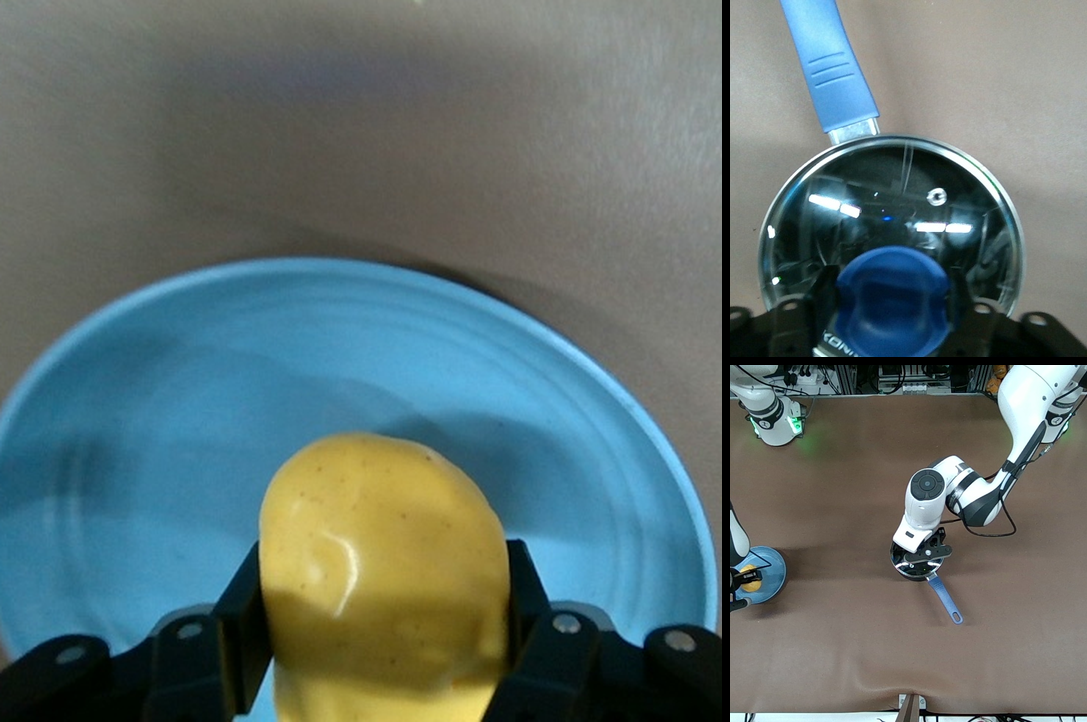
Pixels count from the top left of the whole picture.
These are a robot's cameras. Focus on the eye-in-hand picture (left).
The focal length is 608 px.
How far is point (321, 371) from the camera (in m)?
0.161
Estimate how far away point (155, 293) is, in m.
0.139
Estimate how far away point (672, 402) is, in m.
0.161
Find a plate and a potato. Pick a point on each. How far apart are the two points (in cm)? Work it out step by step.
Plate: at (130, 424), depth ≈ 16.9 cm
Potato: at (380, 558), depth ≈ 12.9 cm
Difference across the image ≈ 7.7 cm
Depth difference = 16.9 - 12.9 = 4.0 cm
Distance = sqrt(difference across the image^2 + depth difference^2) = sqrt(7.7^2 + 4.0^2) = 8.7 cm
